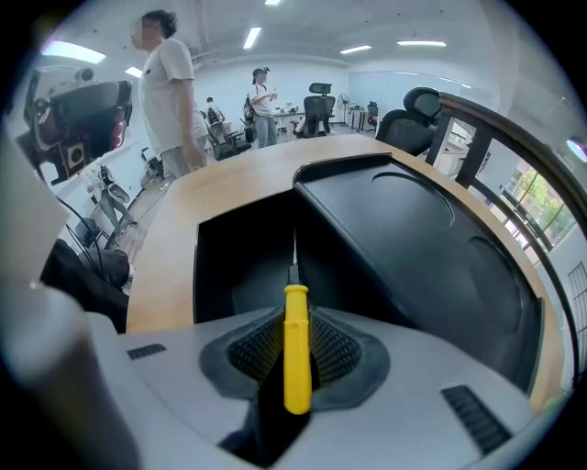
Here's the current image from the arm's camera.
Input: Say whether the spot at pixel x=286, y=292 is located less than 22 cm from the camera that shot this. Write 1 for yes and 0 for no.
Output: 1
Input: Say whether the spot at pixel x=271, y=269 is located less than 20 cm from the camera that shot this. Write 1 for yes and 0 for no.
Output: 1
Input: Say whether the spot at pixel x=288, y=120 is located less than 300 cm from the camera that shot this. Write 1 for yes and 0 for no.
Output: 1
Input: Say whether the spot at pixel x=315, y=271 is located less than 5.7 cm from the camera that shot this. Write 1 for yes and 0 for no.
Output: 0
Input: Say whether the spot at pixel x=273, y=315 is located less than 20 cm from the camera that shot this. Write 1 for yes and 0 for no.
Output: 1
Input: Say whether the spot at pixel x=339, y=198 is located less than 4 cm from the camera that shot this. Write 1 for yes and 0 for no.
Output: 0
